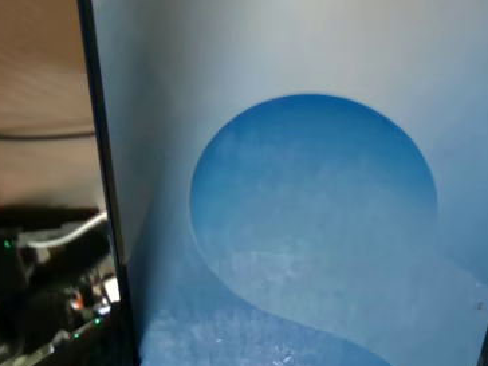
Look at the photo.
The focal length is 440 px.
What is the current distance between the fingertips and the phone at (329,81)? 0.057 meters
